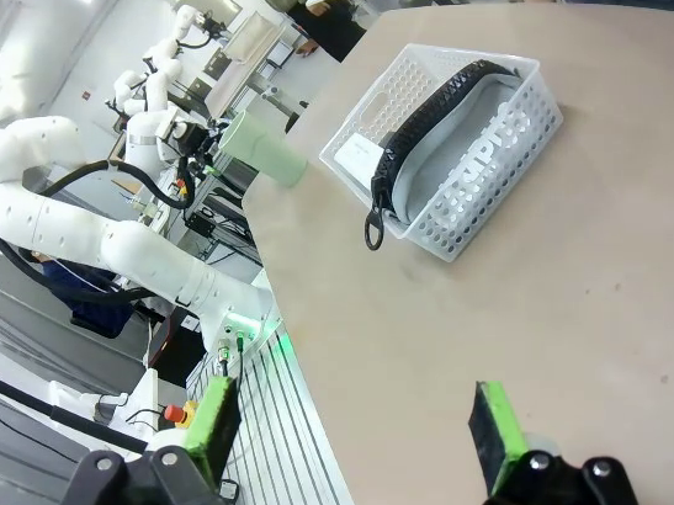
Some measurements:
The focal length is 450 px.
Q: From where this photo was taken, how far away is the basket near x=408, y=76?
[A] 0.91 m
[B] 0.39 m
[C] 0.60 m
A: [C] 0.60 m
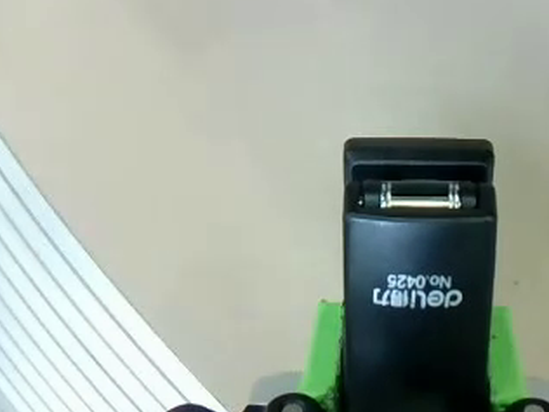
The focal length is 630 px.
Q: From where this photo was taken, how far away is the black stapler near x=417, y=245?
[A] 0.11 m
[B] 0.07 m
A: [A] 0.11 m
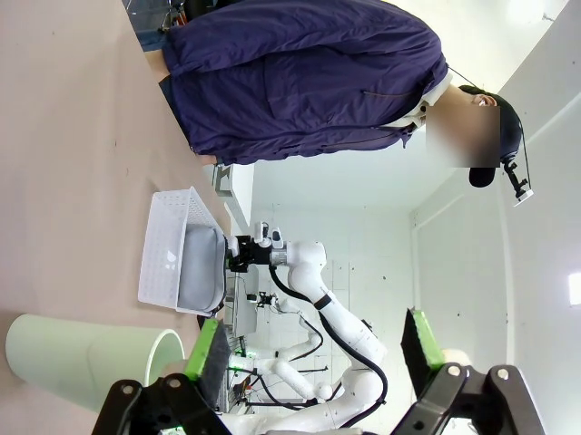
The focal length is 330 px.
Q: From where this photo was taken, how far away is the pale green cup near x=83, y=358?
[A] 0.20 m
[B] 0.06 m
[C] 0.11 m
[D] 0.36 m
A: [A] 0.20 m
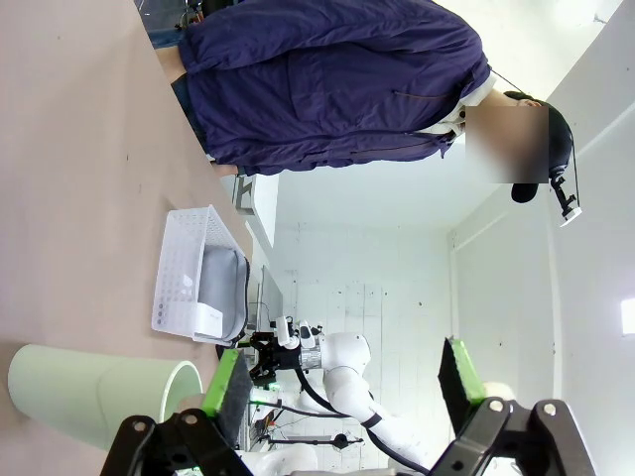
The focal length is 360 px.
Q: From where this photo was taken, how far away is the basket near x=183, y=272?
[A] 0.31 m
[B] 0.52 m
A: [B] 0.52 m
